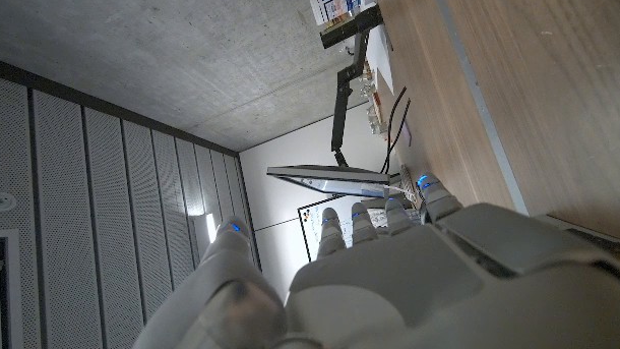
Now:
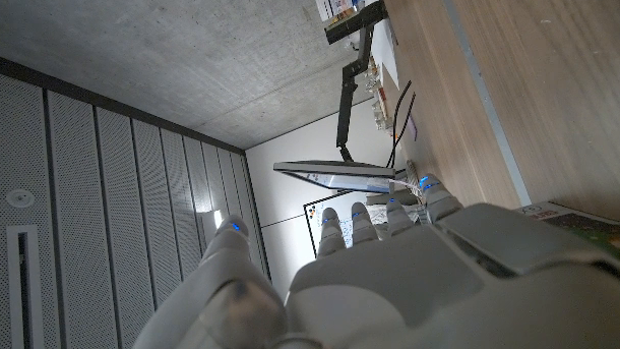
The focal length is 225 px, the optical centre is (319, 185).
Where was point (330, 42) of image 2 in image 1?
[326, 46]
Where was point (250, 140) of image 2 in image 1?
[244, 143]
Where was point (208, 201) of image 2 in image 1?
[201, 205]
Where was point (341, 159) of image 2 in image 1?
[335, 163]
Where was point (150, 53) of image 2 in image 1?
[142, 53]
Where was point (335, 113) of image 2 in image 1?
[330, 116]
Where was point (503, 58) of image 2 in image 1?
[501, 68]
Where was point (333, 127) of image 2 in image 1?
[328, 131]
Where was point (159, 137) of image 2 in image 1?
[150, 139]
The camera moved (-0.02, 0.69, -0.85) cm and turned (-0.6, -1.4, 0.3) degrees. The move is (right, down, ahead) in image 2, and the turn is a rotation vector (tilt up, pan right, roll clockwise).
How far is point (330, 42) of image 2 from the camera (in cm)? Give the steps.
Same point in image 1: (326, 46)
Lens distortion: small, but non-square pixels can throw off triangulation
Depth by eye ≈ 67.8 cm
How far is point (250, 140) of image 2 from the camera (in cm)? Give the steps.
Same point in image 1: (244, 143)
Lens distortion: small
Without the rotation = (244, 143) rotated by (0.6, 1.4, -0.3) degrees = (250, 141)
Shift in y = 141 - 140 = 1 px, too small to triangulate
Depth by eye ≈ 249.5 cm
